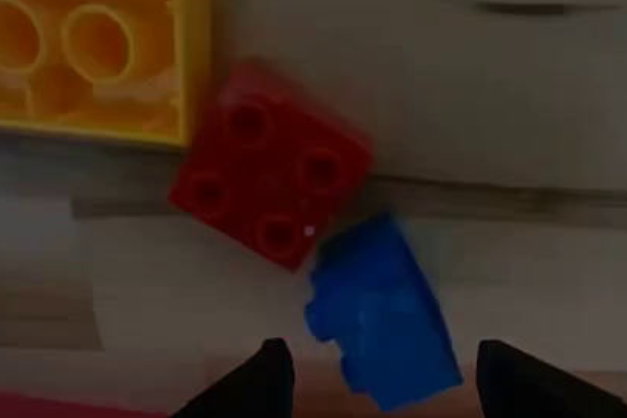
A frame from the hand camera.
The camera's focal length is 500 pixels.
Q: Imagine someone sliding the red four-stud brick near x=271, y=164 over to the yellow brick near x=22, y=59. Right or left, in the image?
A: Left.
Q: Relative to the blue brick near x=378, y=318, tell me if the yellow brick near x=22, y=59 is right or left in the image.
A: Left.
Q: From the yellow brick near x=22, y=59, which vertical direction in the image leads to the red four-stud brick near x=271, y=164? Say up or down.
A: Down.
